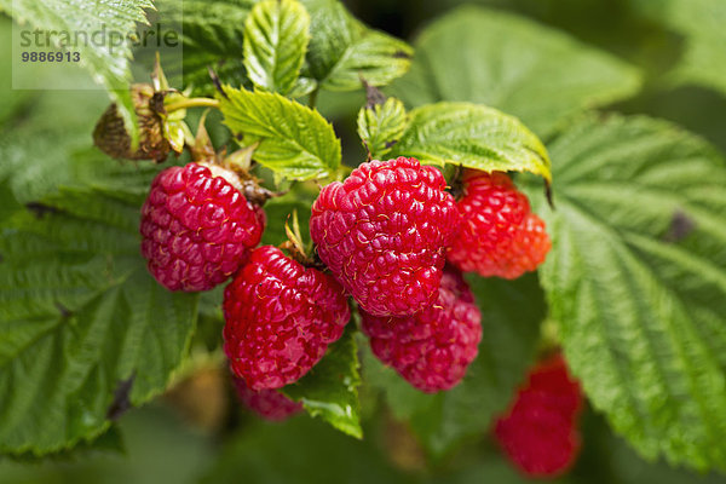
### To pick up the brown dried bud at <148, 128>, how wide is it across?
11 mm.

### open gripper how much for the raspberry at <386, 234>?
20 mm.

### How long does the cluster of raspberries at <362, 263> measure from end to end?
54 mm.

